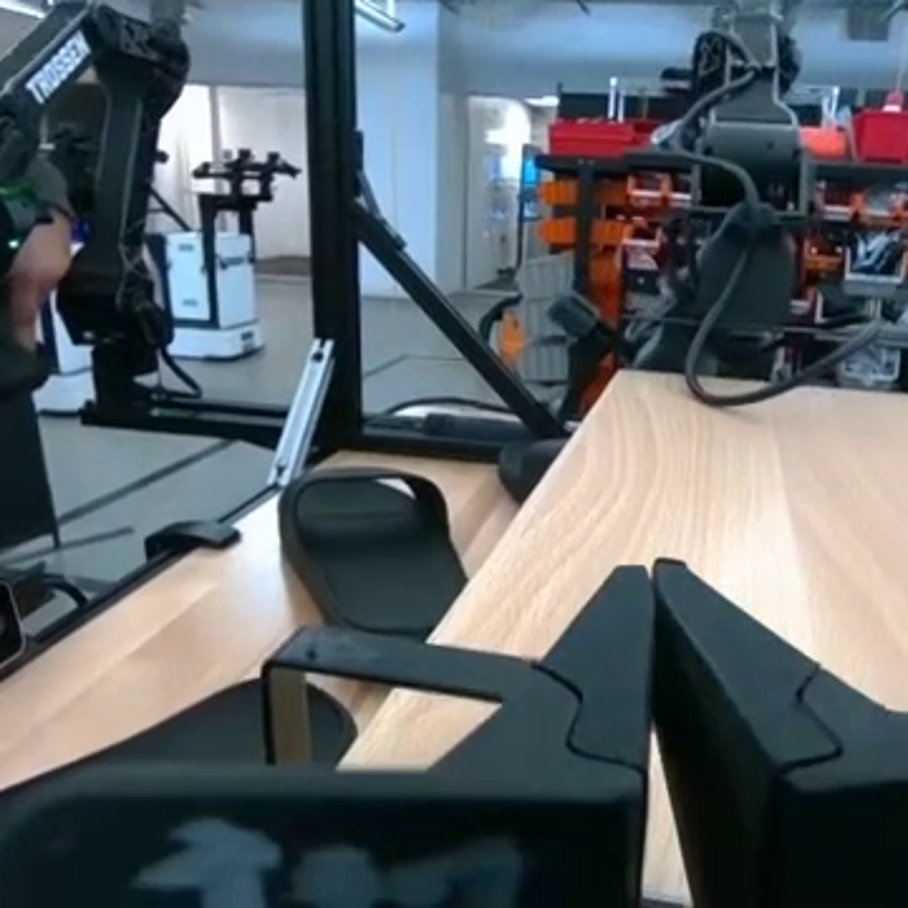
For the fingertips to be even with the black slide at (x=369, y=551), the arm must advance 0.37 m.
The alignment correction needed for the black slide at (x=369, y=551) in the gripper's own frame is 0.14 m left and 0.18 m down.
